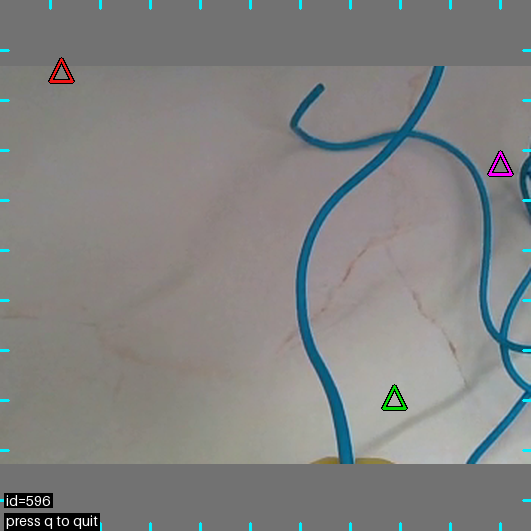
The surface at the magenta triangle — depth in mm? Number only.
162

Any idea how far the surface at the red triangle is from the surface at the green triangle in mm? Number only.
116

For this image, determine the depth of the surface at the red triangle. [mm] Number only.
153

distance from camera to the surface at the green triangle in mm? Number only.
146

